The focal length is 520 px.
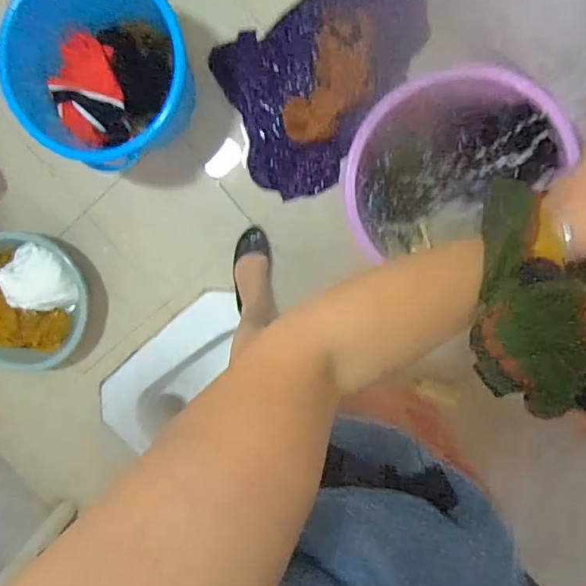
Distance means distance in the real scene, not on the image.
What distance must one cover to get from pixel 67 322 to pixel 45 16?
60.7cm

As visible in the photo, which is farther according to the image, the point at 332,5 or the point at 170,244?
the point at 170,244

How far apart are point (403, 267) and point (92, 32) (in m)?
0.88

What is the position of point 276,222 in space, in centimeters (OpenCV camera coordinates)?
(-4.0, -16.1, 118.1)

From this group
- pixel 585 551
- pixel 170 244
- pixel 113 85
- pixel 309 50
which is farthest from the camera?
pixel 170 244

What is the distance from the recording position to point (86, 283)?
3.629 feet

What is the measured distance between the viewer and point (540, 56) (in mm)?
888

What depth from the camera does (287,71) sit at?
42.66 inches

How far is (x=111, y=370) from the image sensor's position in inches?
47.32

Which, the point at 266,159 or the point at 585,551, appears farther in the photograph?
the point at 266,159

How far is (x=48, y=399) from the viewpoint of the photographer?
115.8 cm

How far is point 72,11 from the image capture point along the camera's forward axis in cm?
88.1

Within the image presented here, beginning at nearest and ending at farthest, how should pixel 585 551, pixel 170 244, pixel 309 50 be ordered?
1. pixel 585 551
2. pixel 309 50
3. pixel 170 244

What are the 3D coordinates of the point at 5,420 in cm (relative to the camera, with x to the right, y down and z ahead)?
(-65.6, 29.1, 114.2)

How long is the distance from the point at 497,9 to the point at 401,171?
30.1 centimetres

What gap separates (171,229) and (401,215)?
0.52 meters

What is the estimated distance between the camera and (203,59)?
108.1 centimetres

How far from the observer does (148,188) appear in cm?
114.8

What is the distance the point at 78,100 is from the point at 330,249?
23.92 inches

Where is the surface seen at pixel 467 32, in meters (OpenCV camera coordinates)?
(0.329, -0.495, 1.012)

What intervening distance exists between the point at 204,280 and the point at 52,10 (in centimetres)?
62.0

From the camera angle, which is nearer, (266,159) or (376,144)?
(376,144)

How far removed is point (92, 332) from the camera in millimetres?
1150
